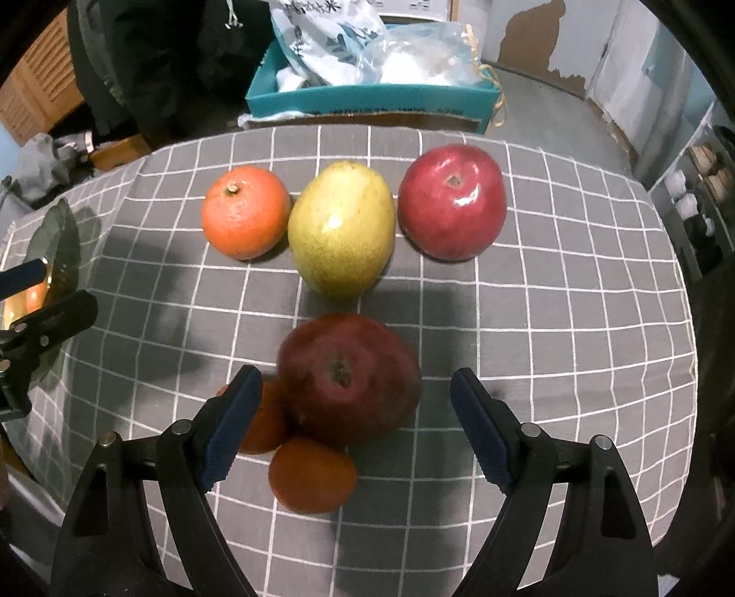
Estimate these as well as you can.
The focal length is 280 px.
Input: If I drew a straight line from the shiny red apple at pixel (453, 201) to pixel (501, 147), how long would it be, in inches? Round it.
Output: 5 inches
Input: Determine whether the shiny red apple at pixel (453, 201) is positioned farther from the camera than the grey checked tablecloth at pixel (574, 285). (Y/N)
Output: N
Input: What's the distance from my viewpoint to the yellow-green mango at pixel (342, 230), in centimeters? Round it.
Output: 14 centimeters
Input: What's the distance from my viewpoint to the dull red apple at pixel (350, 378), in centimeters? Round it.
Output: 11 centimeters
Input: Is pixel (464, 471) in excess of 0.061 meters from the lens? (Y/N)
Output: Y
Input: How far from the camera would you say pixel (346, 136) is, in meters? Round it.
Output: 0.20 meters
